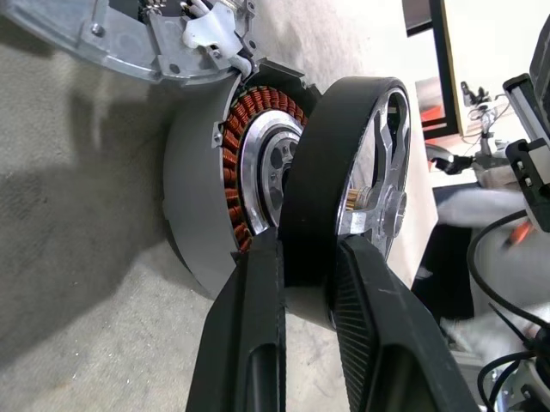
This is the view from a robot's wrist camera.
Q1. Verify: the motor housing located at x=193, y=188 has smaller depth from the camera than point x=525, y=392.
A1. yes

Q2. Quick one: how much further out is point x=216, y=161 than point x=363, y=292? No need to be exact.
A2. Something like 0.05 m.

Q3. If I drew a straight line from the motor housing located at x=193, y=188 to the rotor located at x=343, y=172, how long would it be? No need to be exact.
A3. About 0.06 m.

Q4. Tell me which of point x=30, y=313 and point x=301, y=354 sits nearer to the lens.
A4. Looks like point x=30, y=313.

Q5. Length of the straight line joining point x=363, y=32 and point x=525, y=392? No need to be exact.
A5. 0.40 m or so.

